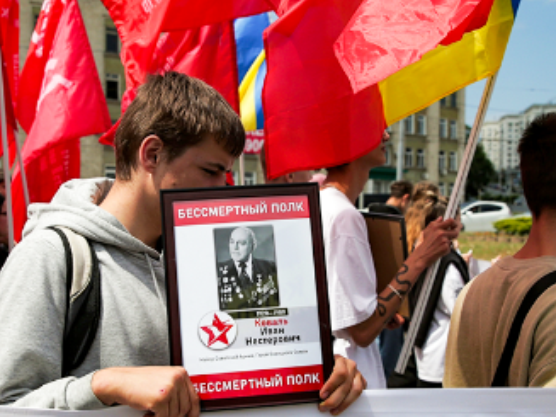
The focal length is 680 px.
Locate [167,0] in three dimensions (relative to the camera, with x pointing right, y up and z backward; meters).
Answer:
(-0.61, 1.15, -3.76)

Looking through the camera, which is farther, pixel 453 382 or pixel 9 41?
pixel 9 41

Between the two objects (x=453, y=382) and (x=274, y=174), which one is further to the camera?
(x=274, y=174)

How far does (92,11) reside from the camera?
34233 mm

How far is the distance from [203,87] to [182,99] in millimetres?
86

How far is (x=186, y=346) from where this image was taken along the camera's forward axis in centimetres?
143

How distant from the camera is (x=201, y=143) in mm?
1754

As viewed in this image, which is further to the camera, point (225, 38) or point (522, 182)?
point (225, 38)

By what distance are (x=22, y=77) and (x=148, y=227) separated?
4385 mm

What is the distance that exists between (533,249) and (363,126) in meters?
1.07

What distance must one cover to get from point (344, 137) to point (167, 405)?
1751 mm

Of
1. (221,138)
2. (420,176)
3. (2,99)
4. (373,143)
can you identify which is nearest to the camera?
(221,138)

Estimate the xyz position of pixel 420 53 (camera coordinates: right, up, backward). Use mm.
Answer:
(467, 506, -2203)

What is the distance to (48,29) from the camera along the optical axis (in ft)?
16.9

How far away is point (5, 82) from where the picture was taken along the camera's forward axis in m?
4.08

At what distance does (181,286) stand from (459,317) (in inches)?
38.2

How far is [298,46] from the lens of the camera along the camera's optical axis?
2974 millimetres

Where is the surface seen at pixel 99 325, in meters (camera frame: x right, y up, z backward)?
(-0.40, -0.27, -1.54)

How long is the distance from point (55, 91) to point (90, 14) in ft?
105

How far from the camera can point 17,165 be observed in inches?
189

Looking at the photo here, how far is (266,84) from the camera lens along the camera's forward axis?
299 cm

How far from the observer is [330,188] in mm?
3062

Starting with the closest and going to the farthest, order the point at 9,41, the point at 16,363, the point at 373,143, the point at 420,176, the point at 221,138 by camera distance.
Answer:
1. the point at 16,363
2. the point at 221,138
3. the point at 373,143
4. the point at 9,41
5. the point at 420,176
